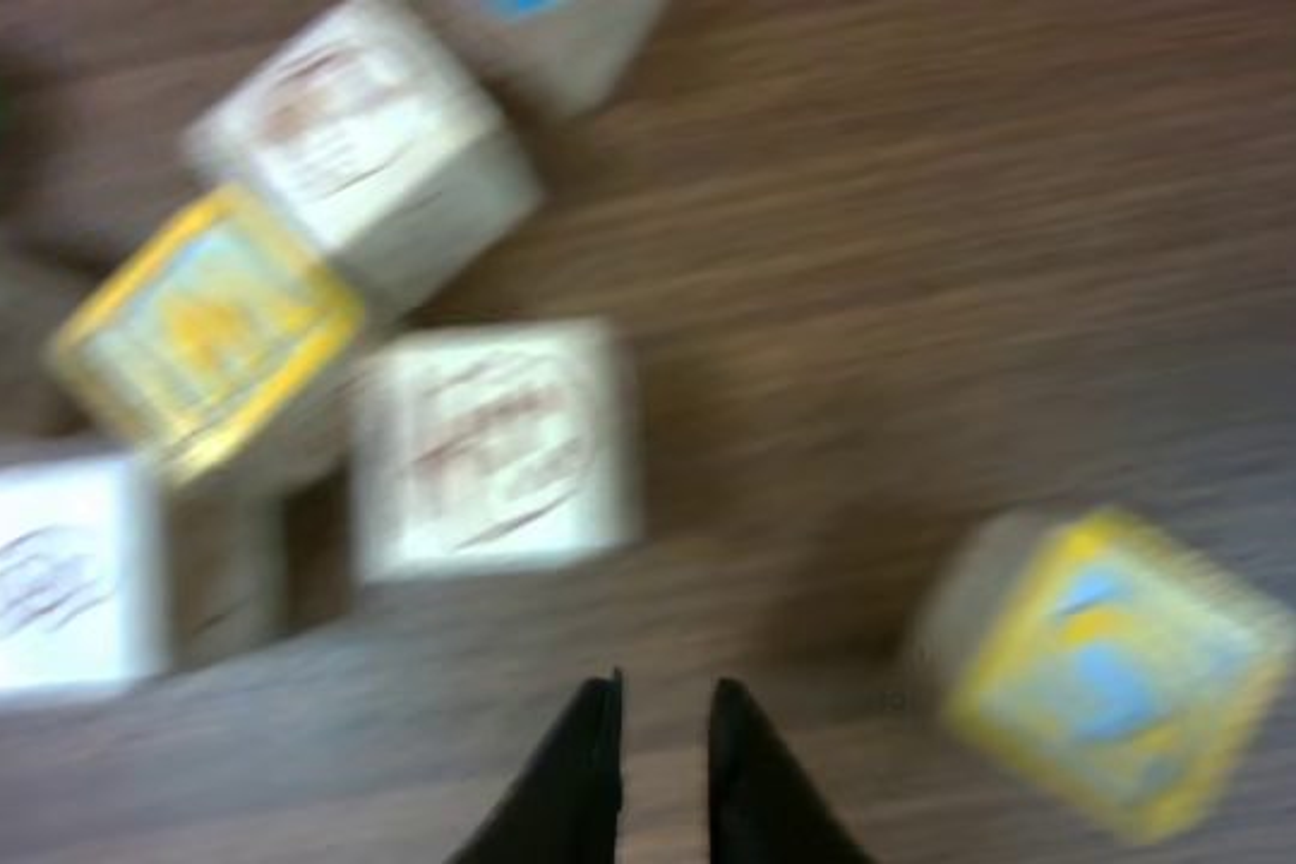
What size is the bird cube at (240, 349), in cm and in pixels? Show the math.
Physical span ~ 3.5 cm
Endpoints: (147, 453), (318, 264)
Span in the image = sqrt((318 - 147)**2 + (453 - 264)**2) = 255 px
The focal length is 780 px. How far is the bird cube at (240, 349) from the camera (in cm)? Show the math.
Depth = focal length * physical span / span in the image = 780 * 3.5 / 255 = 10.7 cm
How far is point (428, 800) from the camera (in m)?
0.127
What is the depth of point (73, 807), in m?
0.130
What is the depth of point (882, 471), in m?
0.129
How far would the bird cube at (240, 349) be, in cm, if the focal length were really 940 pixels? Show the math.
Depth = focal length * physical span / span in the image = 940 * 3.5 / 255 = 12.9 cm
